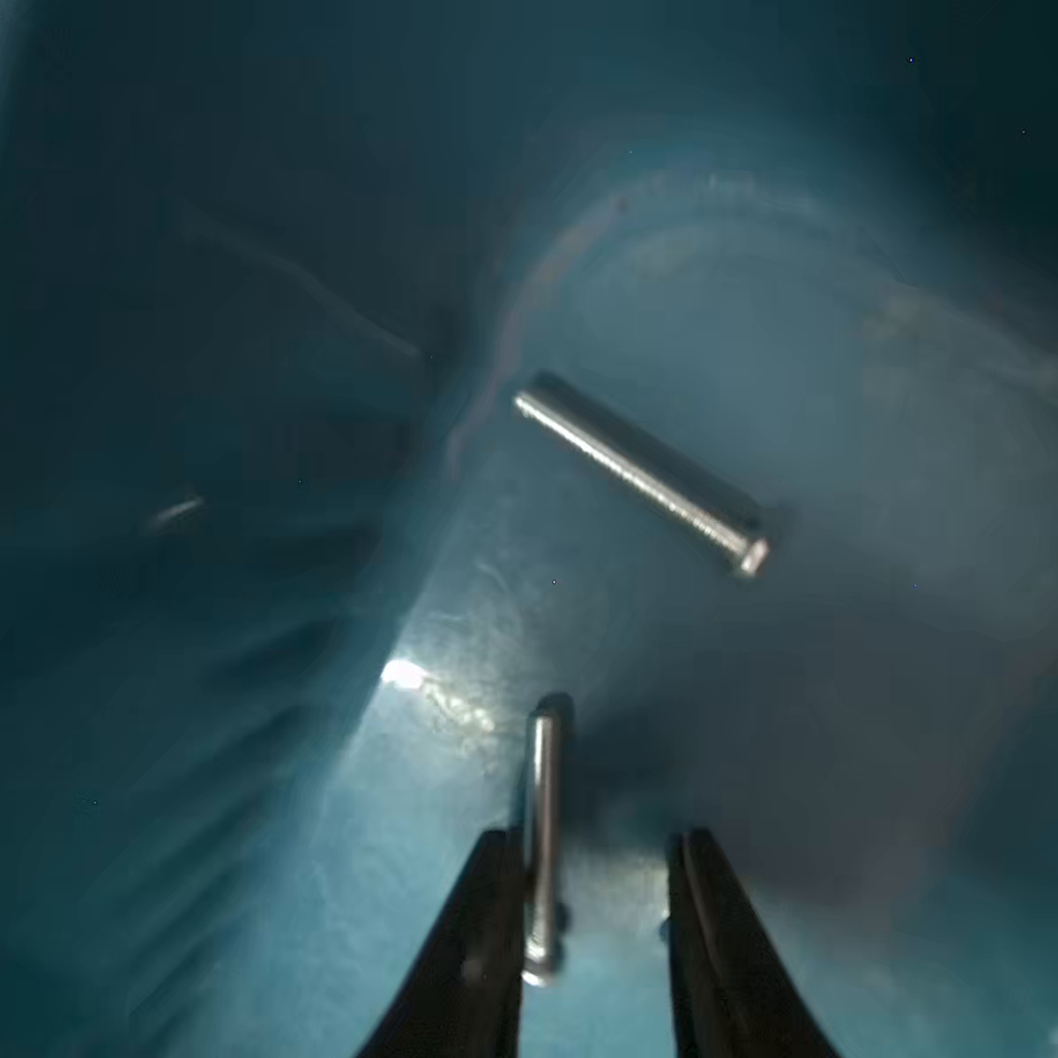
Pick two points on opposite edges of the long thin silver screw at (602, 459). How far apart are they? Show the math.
Real size: about 4.4 cm
Edge pixels: (514, 401), (762, 564)
Size in pixels = sqrt((762 - 514)^2 + (564 - 401)^2) = 297 px
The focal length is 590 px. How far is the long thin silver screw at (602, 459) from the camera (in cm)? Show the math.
Depth = focal length * real size / size in pixels = 590 * 4.4 / 297 = 8.7 cm
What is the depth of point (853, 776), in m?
0.10
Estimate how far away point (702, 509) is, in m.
0.09
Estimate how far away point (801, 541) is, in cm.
9.1
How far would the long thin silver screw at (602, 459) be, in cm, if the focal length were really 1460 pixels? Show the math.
Depth = focal length * real size / size in pixels = 1460 * 4.4 / 297 = 21.6 cm
